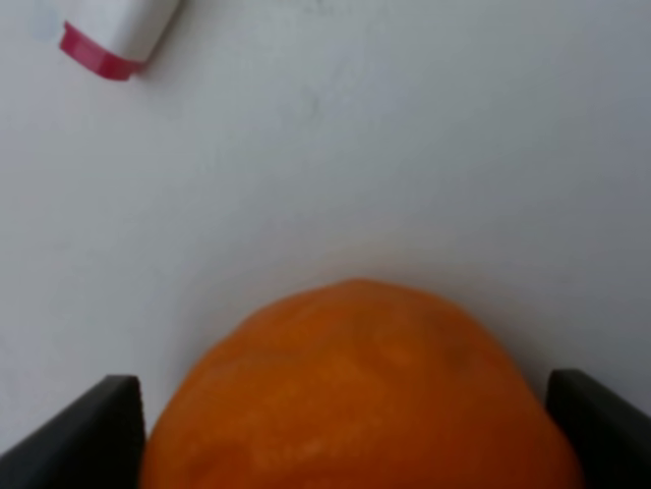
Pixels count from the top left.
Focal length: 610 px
I'd like the distance from the camera to the point at (513, 40).
Answer:
About 11.7 centimeters from the camera.
Which is closest to the camera between the point at (109, 425) and the point at (448, 231)?
Answer:
The point at (109, 425) is closer.
Quick check: how far is the point at (109, 425) from the point at (438, 223)?
Answer:
The distance is about 7.3 centimeters.
Give me the range from the camera to the point at (624, 261).
Answer:
It's about 12.5 centimeters away.
Tell me the distance from the viewpoint to the point at (560, 121).
Answer:
12.0 centimeters, roughly.
